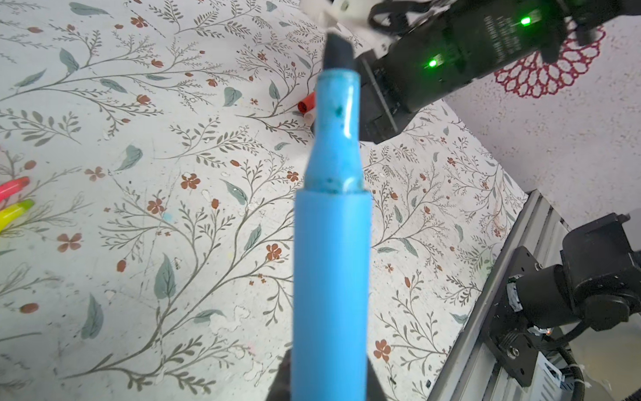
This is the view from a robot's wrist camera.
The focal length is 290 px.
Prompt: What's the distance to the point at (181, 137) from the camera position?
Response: 288 mm from the camera.

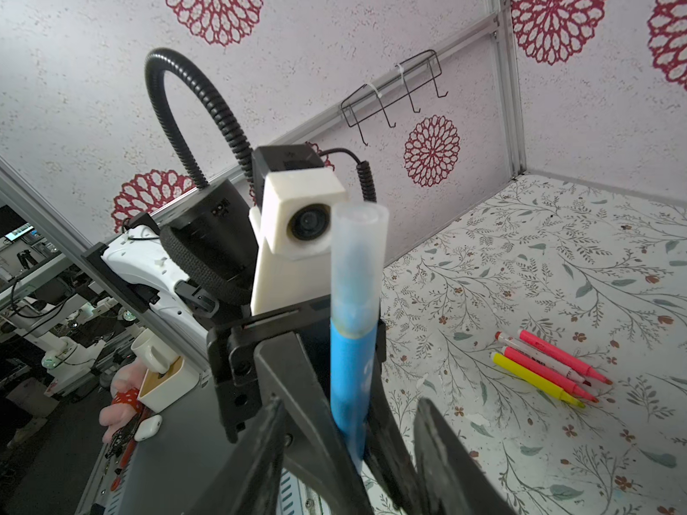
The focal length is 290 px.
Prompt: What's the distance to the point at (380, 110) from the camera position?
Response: 649 mm from the camera.

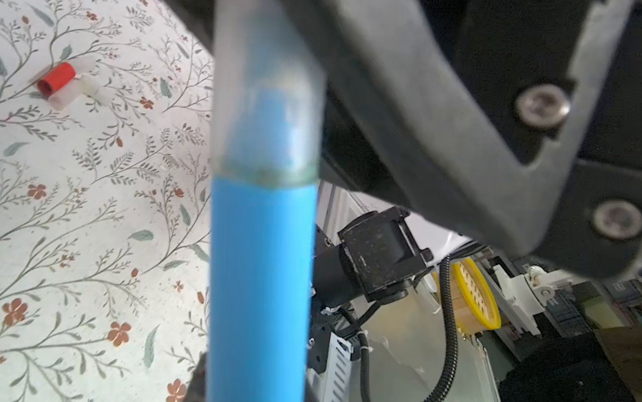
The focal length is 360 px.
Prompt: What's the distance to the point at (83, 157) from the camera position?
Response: 296 mm from the camera.

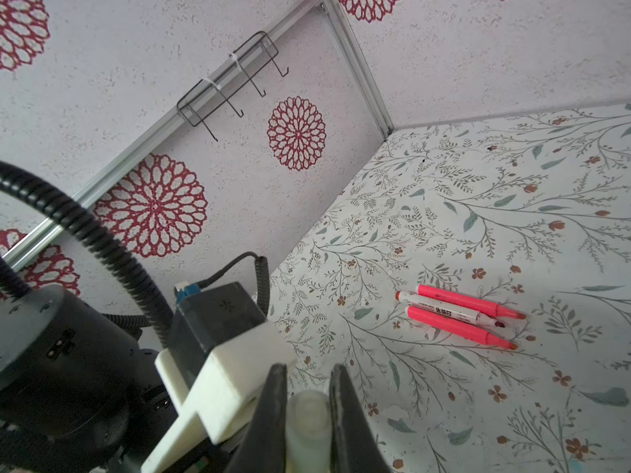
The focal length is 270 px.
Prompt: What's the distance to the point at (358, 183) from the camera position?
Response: 675 mm from the camera.

